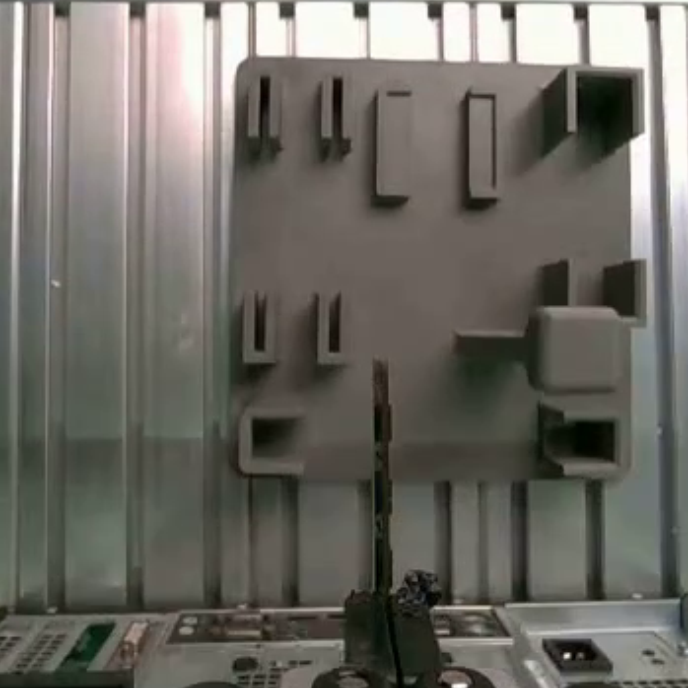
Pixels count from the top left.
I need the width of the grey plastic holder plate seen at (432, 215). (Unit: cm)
That'd be about 20.2 cm.
